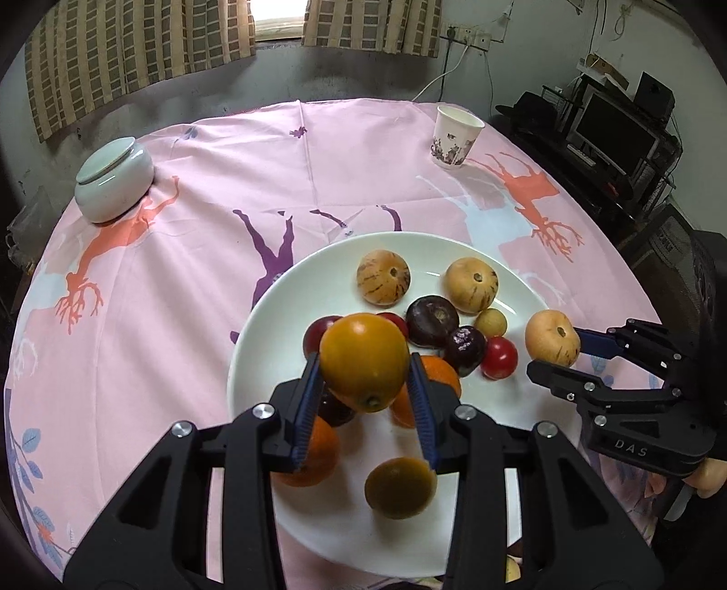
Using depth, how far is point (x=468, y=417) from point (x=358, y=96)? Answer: 111.6 cm.
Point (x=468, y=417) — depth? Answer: 7.0 cm.
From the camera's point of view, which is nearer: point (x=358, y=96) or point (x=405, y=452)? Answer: Point (x=405, y=452).
